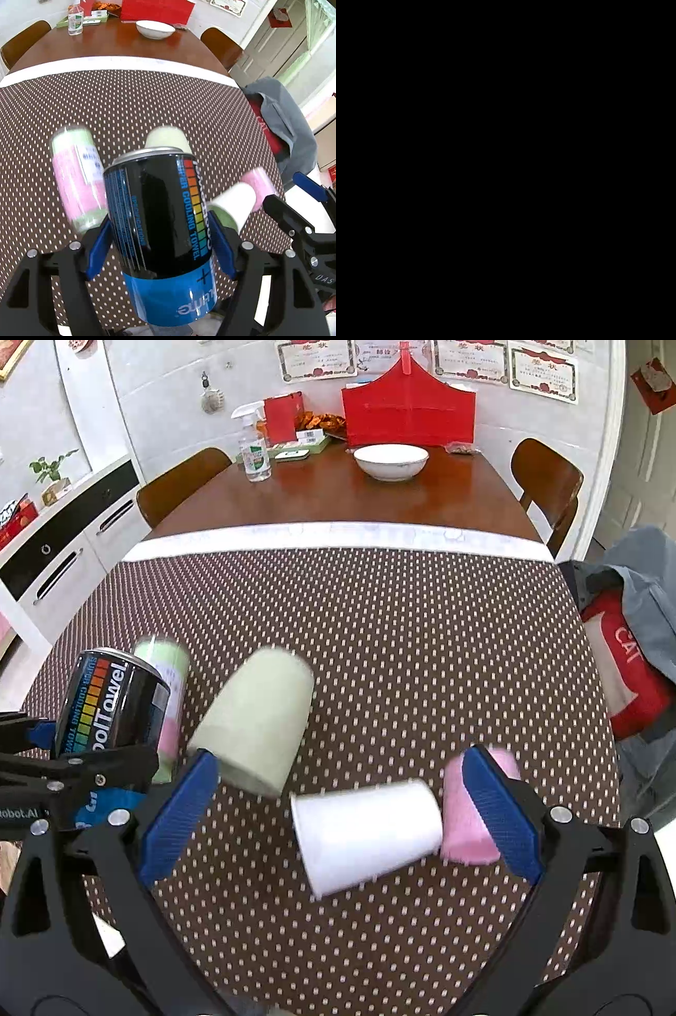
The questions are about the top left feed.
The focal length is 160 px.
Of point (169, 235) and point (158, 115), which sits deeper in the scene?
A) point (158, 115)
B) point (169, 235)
A) point (158, 115)
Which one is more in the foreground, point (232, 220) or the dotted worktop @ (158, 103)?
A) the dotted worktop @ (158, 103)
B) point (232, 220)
B) point (232, 220)
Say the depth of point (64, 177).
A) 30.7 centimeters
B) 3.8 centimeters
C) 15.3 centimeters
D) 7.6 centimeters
C) 15.3 centimeters
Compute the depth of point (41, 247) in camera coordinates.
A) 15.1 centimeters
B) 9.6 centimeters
A) 15.1 centimeters
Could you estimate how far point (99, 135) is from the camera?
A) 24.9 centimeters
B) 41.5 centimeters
A) 24.9 centimeters
